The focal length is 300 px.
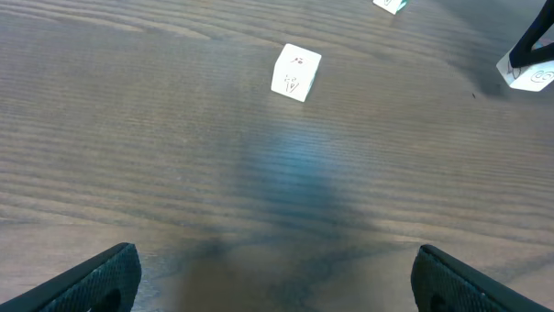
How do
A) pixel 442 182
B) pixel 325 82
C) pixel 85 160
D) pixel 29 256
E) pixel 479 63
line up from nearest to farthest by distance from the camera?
pixel 29 256
pixel 85 160
pixel 442 182
pixel 325 82
pixel 479 63

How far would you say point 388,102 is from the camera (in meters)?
0.266

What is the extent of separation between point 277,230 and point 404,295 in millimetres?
88

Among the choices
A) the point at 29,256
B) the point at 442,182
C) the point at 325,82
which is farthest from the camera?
the point at 325,82

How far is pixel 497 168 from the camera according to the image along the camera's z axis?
244 mm

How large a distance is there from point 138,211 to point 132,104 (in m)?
0.088

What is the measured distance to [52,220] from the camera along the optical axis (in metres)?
0.177

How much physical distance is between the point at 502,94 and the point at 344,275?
250 millimetres

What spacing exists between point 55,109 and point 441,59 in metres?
0.353

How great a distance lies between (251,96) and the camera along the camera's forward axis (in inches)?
9.74

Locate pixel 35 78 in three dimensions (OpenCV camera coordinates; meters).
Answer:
(-0.188, -0.060, 0.228)

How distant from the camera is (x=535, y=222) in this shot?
0.223 metres

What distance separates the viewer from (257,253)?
18.4 cm

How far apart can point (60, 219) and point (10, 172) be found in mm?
50

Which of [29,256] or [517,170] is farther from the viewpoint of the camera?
[517,170]

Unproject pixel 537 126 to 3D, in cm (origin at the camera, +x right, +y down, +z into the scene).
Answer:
(24.3, -2.8, 27.6)

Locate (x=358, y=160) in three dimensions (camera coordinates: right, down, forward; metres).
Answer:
(0.062, 0.003, 0.230)

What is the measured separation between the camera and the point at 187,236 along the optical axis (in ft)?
0.604

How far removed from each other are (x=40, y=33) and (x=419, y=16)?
0.386 metres

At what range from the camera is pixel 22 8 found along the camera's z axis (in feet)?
0.867

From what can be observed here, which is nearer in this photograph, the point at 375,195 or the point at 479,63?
the point at 375,195

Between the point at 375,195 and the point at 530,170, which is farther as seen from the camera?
the point at 530,170

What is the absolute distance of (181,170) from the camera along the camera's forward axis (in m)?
0.206
